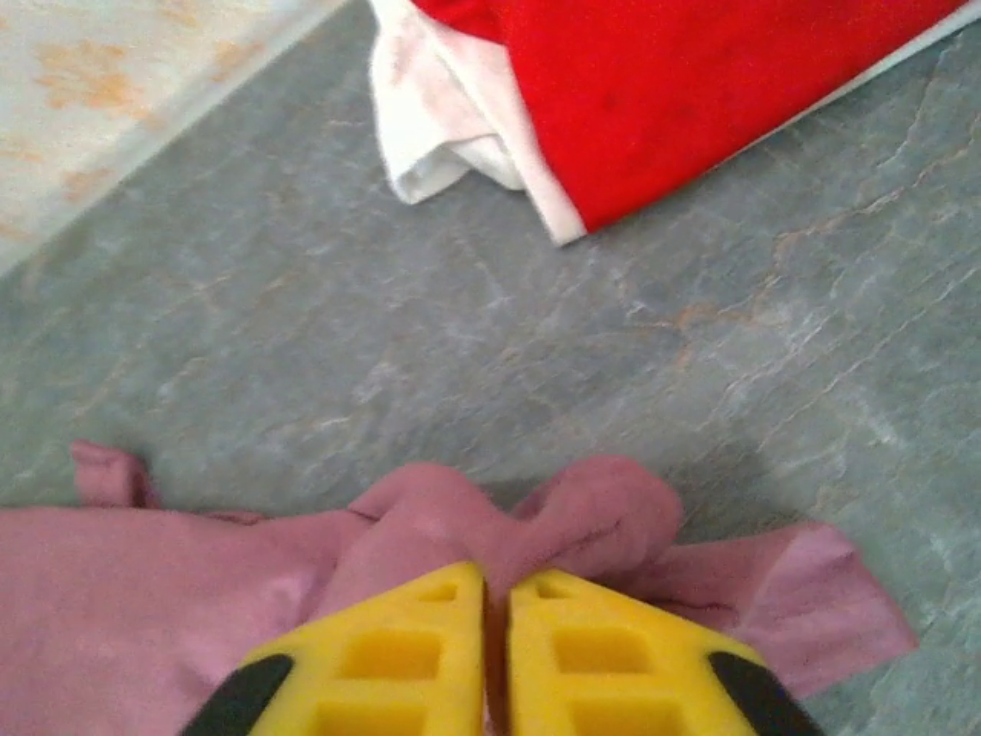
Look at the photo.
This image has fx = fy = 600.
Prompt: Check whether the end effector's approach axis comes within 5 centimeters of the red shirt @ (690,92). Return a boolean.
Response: False

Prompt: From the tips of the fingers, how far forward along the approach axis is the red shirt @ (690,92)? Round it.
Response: 19 centimeters

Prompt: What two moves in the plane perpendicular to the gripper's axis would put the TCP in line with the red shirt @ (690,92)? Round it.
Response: 8 centimeters to the right, 7 centimeters up

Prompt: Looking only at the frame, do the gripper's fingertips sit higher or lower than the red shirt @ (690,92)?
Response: Lower

